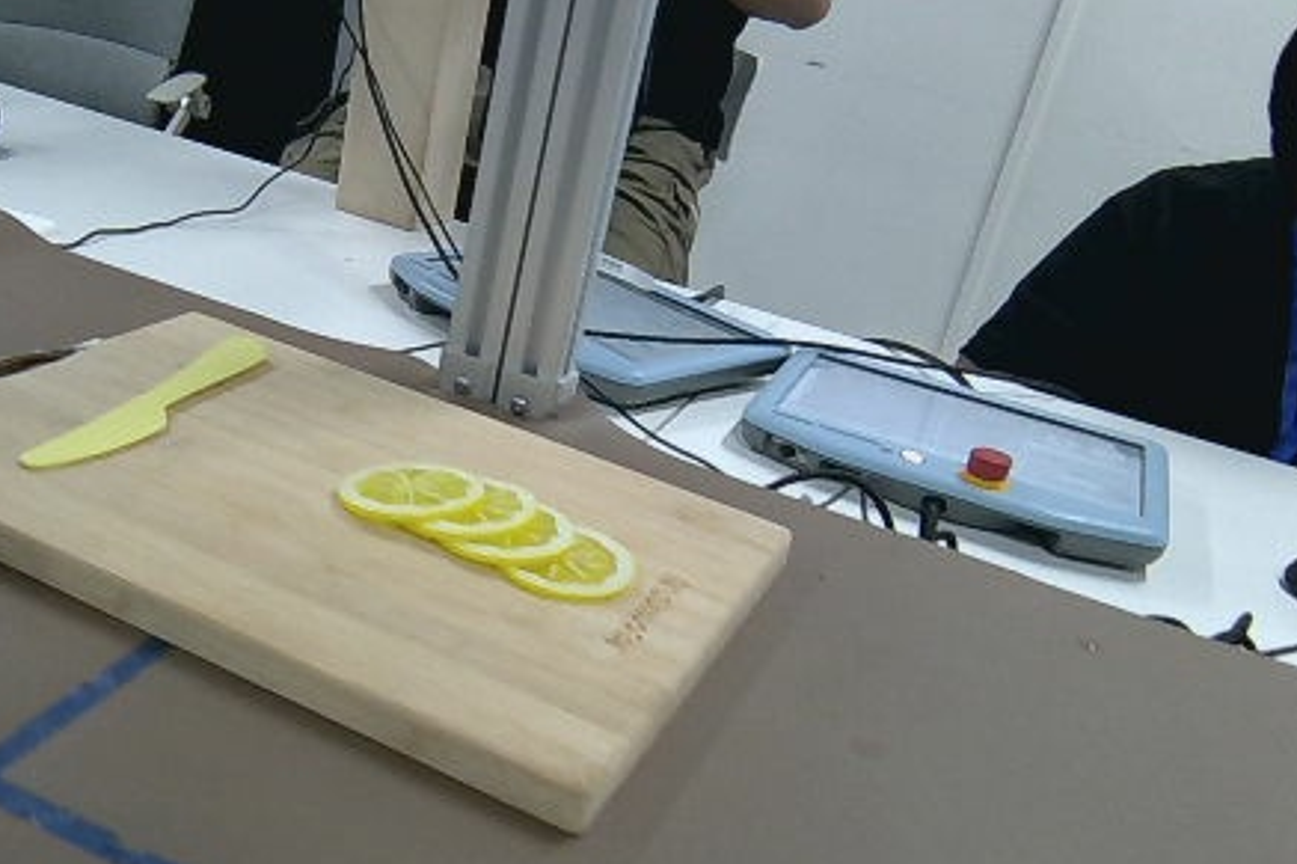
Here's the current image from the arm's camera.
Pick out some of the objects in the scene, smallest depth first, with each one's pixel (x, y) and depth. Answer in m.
- yellow lemon slice: [595, 565], 0.533 m
- yellow lemon slice: [547, 532], 0.538 m
- yellow lemon slice: [503, 509], 0.546 m
- yellow lemon slice: [405, 494], 0.552 m
- yellow knife: [143, 417], 0.580 m

